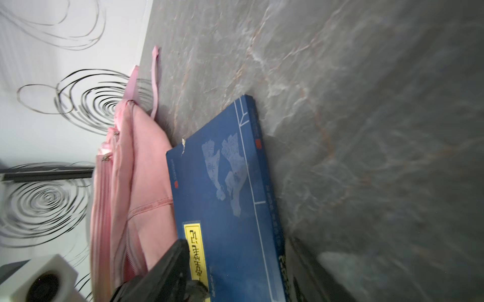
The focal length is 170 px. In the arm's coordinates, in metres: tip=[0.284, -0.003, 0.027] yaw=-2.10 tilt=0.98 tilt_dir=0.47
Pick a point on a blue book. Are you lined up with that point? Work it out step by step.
Blue book: pixel (224, 200)
Spot straight below the gripper: (256, 236)
Error right in the picture ≈ -0.031 m
Error up in the picture ≈ 0.015 m
Picture right, in the arm's axes = (cos(yaw), sin(yaw)) = (cos(-2.10), sin(-2.10)) = (-0.505, -0.863)
Picture up, in the arm's axes = (-sin(yaw), cos(yaw)) = (0.863, -0.505)
Move = error right * picture right + error up * picture up = -0.031 * (-0.505, -0.863) + 0.015 * (0.863, -0.505) = (0.029, 0.019) m
Target = tip + move = (0.284, -0.003) + (0.029, 0.019) = (0.313, 0.016) m
Length of the move = sqrt(0.029^2 + 0.019^2) = 0.035 m
Lined up (within 0.02 m)? 0.035 >= 0.02, so no
